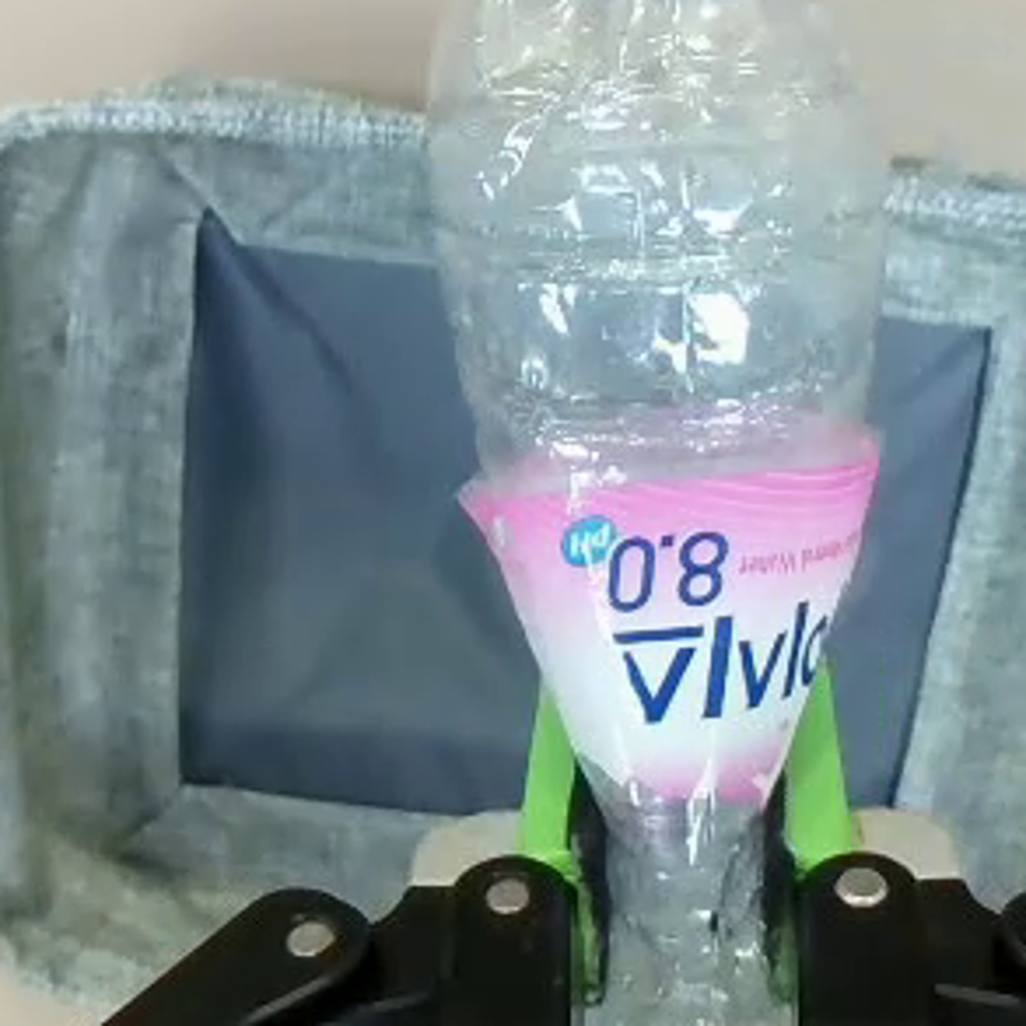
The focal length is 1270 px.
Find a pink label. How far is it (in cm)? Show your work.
Position in the image: (674, 604)
Edge pixels: (671, 480), (712, 793)
Apparent size = √((712 − 671)² + (793 − 480)²) = 316 px
Real size ≈ 3.0 cm
Distance = focal length × real size ÷ apparent size = 1270 × 3.0 ÷ 316 = 12.1 cm
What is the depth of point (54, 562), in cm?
31.9
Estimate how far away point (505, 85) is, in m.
0.118
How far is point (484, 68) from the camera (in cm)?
12.1
